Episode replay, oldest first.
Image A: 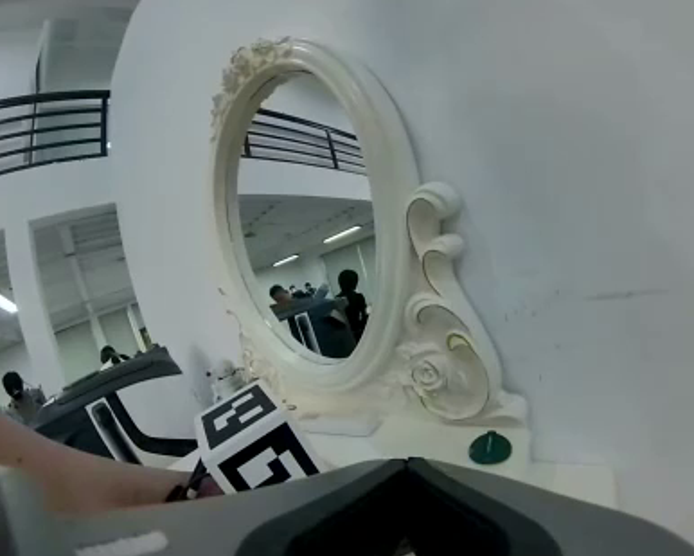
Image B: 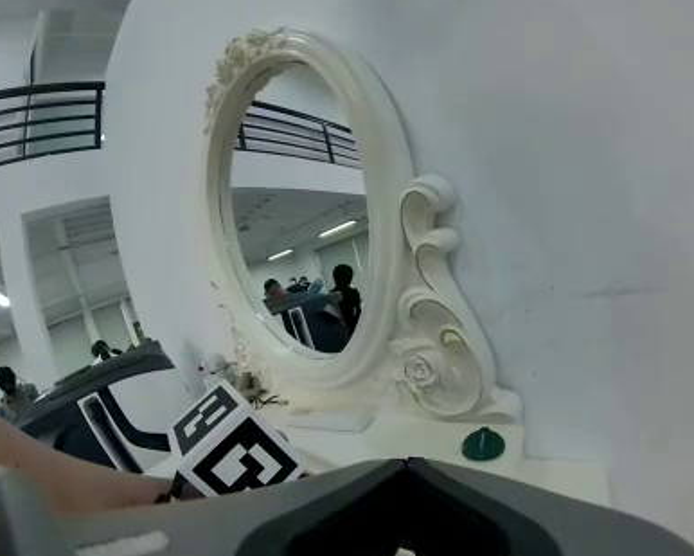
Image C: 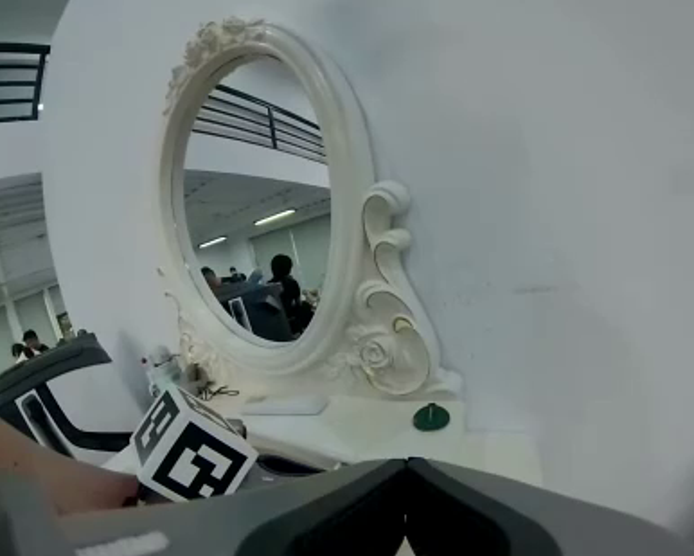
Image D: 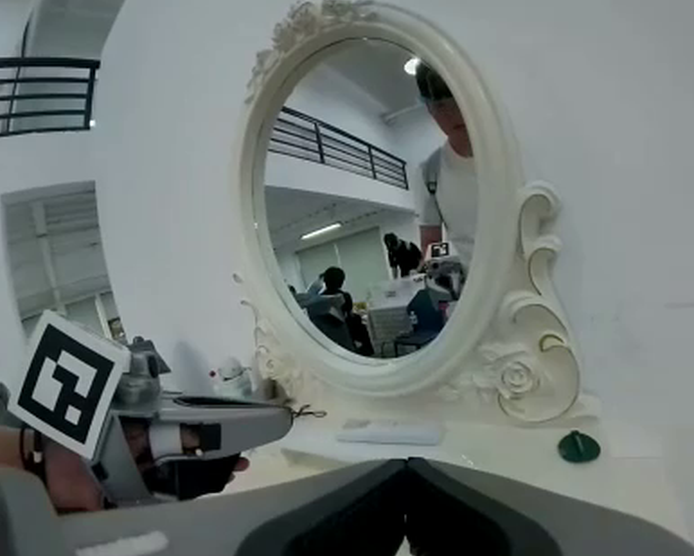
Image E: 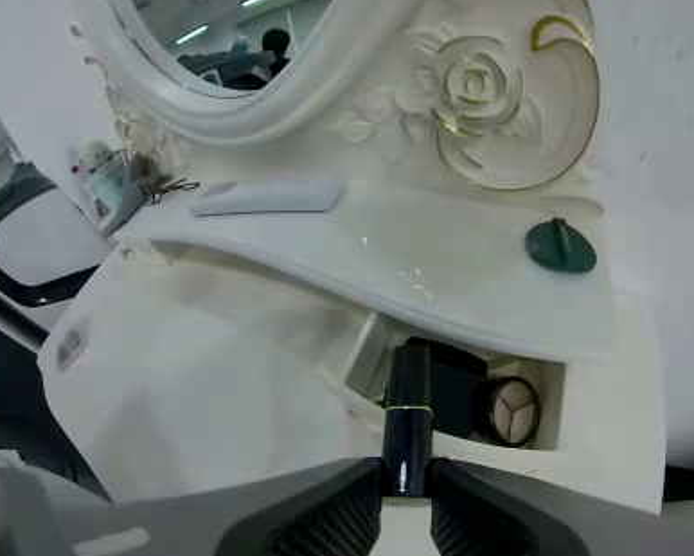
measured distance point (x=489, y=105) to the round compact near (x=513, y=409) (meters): 0.206
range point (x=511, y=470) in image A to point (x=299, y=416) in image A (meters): 0.453
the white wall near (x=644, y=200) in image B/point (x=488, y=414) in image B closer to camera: white wall near (x=644, y=200) in image B
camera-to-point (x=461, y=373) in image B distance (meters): 0.311
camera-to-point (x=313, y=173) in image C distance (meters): 4.951
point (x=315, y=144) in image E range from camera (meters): 0.272
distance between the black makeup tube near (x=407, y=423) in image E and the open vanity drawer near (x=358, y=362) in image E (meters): 0.076
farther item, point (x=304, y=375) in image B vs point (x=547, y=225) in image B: point (x=304, y=375) in image B
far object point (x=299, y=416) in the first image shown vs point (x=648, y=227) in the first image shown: point (x=299, y=416) in the first image shown
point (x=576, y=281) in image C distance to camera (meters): 0.288
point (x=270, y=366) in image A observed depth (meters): 0.654
